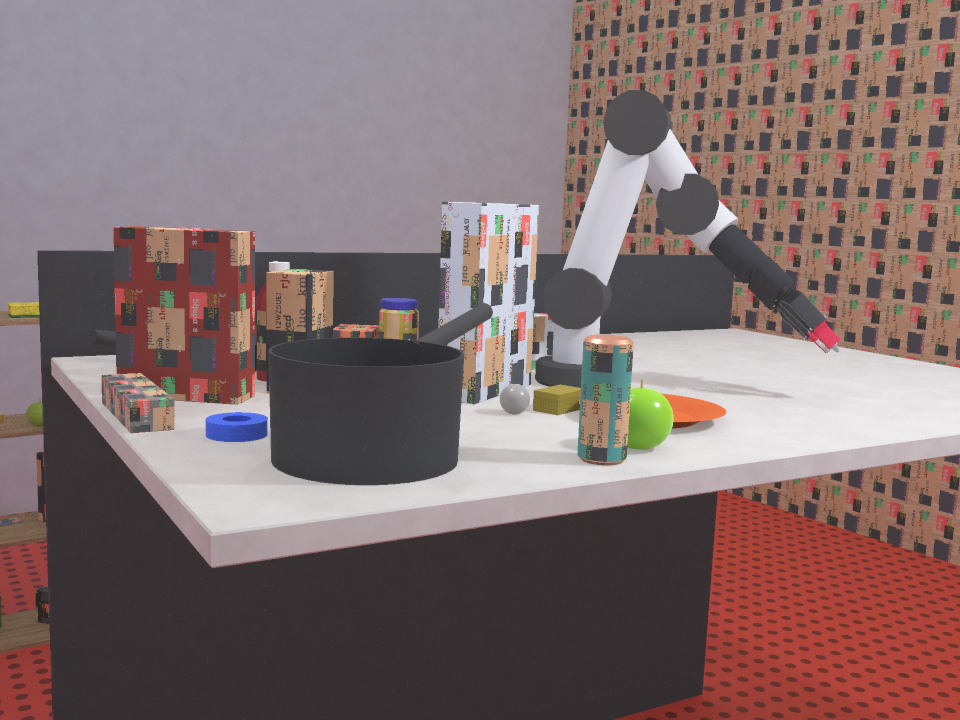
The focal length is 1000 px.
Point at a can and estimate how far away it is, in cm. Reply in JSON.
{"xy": [605, 399], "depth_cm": 104.5}
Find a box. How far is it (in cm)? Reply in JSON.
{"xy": [497, 278], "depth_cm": 137.6}
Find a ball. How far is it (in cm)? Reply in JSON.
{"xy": [514, 399], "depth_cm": 127.9}
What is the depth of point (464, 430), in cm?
119.9
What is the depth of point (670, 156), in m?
1.457
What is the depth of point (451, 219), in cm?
133.4
